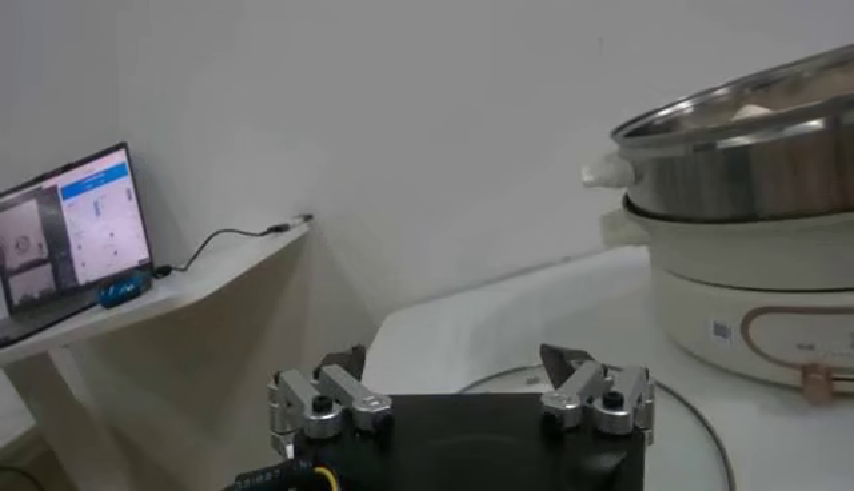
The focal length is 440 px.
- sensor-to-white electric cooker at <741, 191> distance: 0.302 m
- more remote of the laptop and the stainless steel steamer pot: The laptop
